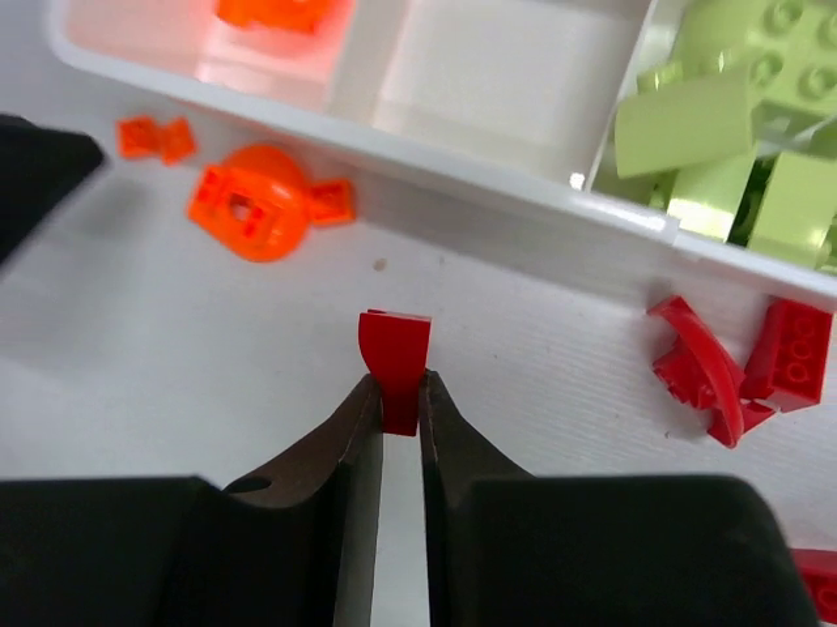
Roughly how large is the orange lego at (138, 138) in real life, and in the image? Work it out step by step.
Actual span ≈ 1.8 cm
Edge pixels: (138, 116), (138, 158)
Span in pixels = 158 - 116 = 42 px
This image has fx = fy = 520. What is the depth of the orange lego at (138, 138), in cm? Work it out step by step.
Distance = focal length · actual span / span in pixels = 520 · 1.8 / 42 = 22.3 cm
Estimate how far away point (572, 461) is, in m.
0.191
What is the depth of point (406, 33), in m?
0.198
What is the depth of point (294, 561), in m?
0.053
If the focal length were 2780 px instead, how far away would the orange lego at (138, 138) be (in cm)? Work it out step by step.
Distance = focal length · actual span / span in pixels = 2780 · 1.8 / 42 = 119.1 cm
